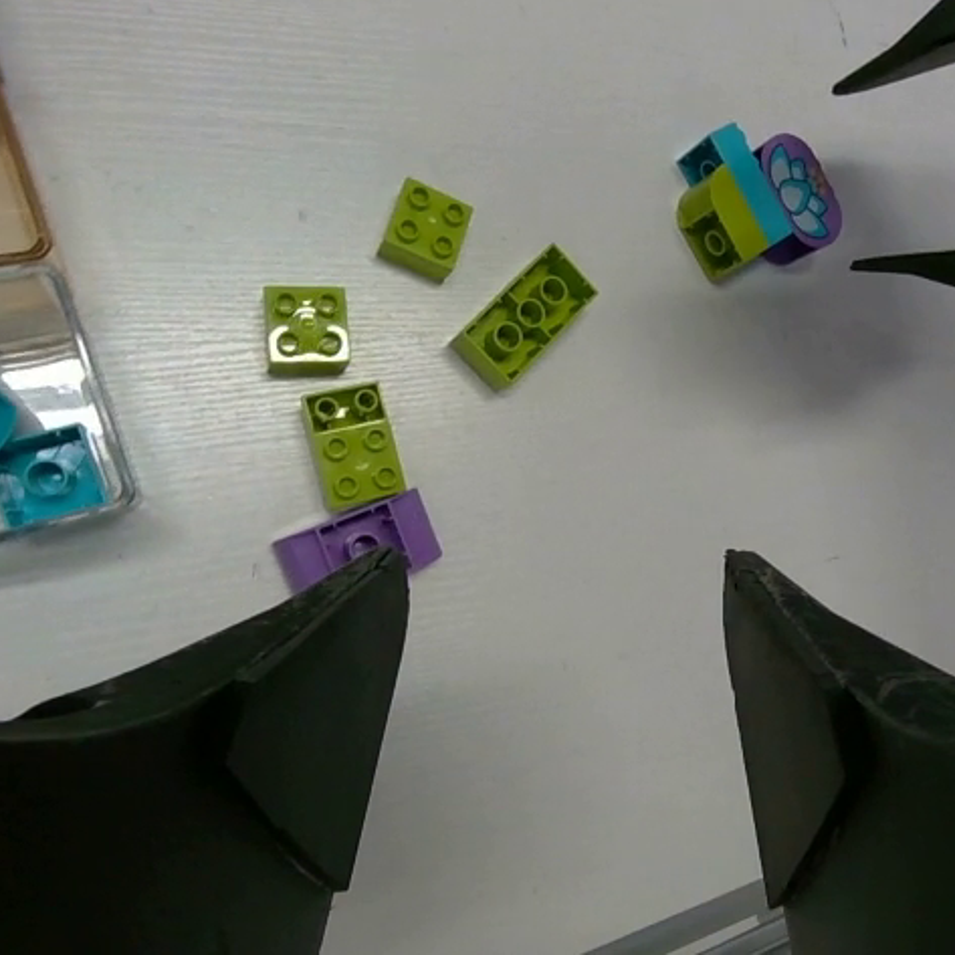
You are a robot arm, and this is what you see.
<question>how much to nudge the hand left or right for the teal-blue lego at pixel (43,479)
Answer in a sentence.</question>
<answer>I need to move sideways to line up with the teal-blue lego at pixel (43,479), and the move is 190 mm left.</answer>
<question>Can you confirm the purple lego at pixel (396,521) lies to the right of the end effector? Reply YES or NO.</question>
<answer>NO</answer>
